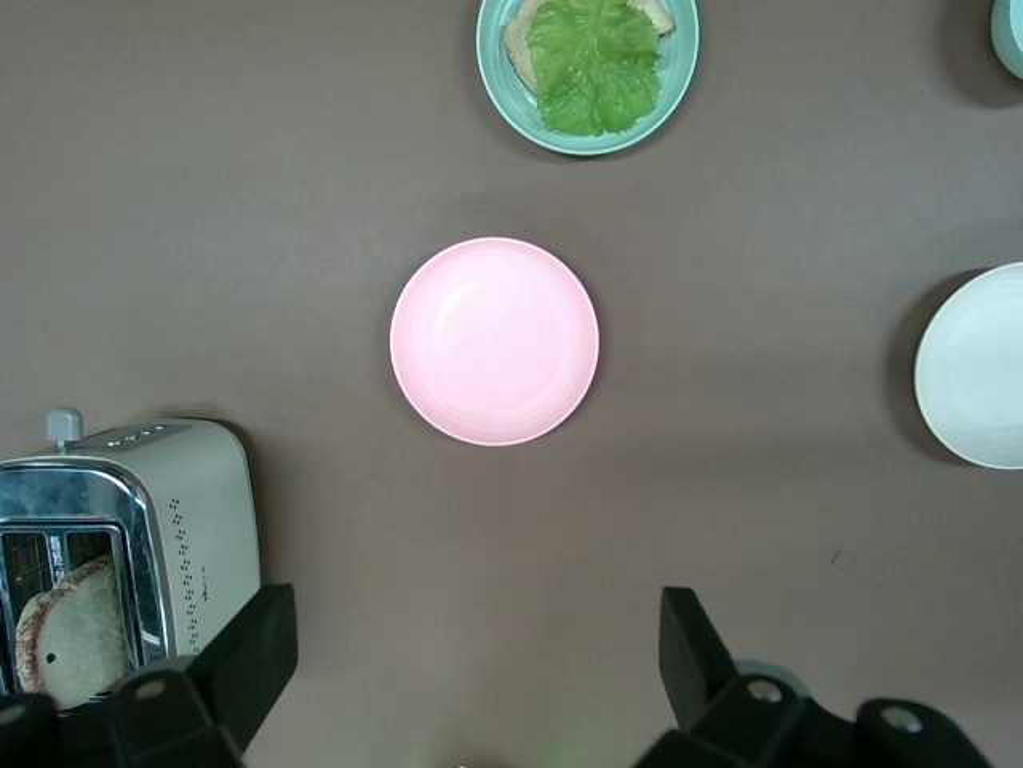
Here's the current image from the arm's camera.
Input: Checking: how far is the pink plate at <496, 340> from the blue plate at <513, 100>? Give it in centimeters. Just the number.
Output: 22.3
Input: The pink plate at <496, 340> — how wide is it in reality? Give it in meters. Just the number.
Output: 0.198
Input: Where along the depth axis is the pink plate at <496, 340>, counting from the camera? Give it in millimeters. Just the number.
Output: 613
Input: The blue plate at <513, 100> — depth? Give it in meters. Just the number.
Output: 0.571
